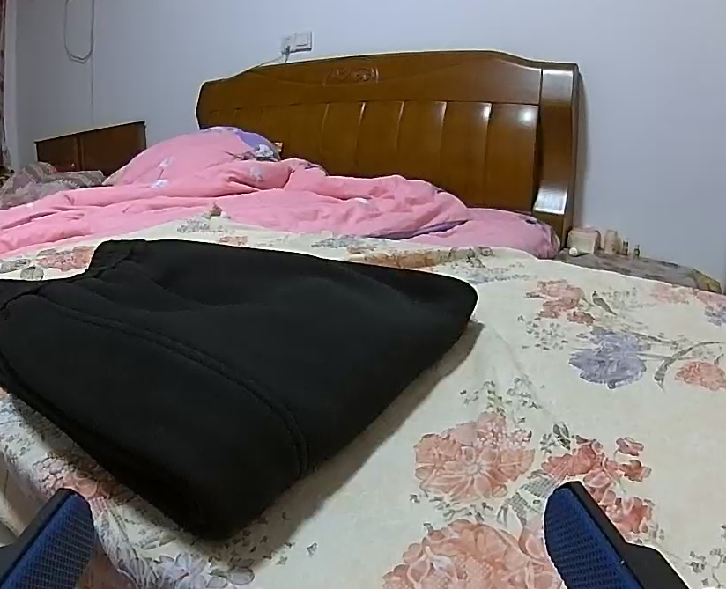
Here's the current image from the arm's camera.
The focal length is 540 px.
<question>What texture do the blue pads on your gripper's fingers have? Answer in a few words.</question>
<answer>Fine raised bumps or ridges</answer>
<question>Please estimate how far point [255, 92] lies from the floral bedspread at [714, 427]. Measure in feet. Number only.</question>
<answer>8.2</answer>
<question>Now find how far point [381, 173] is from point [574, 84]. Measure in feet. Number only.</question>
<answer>2.7</answer>
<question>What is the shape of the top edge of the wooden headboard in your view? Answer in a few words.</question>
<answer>Gently curved, arching upward</answer>
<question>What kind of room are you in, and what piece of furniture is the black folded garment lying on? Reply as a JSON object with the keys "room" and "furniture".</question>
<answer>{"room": "bedroom", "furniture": "bed"}</answer>
